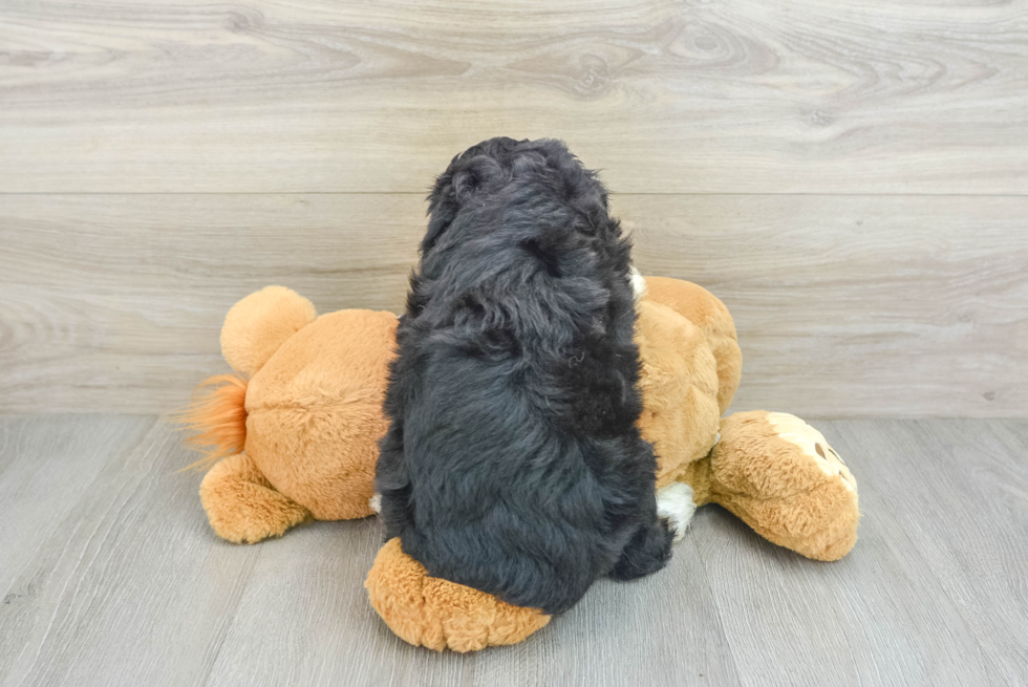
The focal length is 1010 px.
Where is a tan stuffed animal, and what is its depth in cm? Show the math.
Position in the image: (341, 429)
Opposite edges: (189, 439), (844, 466)
Span in pixels = sqrt((844 - 189)^2 + (466 - 439)^2) = 656 px
Physical span ≈ 44.0 cm
Distance from the camera = focal length * physical span / span in pixels = 1010 * 44.0 / 656 = 67.7 cm
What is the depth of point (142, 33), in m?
0.740
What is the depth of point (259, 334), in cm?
71.6
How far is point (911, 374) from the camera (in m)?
0.856
